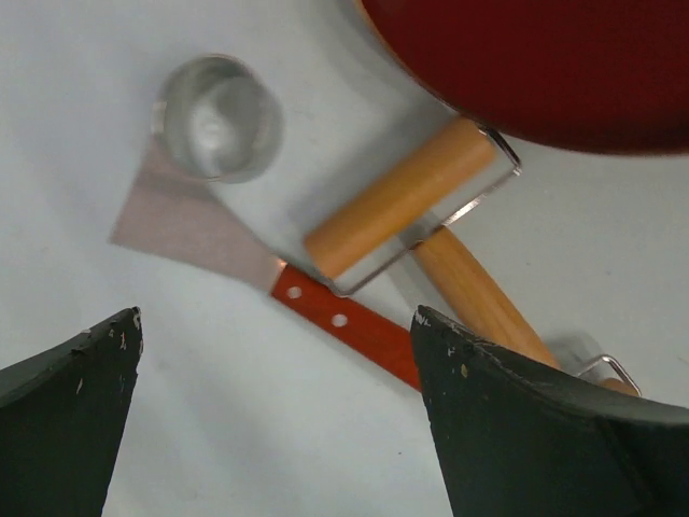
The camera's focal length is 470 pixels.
Query: Would cropping away the left half of the photo leave the wooden roller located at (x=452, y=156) in it?
Result: Yes
Query: Should a planner that only sees the right half of the picture be able to grasp the wooden roller?
Result: Yes
Query: If you convert top-origin pixel y to y-up coordinates using y' = height - y, which has the larger y', the wooden roller or the red handle?
Result: The wooden roller
Query: Measuring in pixels up from the bottom edge of the photo, is the red handle at a lesser height than the wooden roller?
Result: Yes
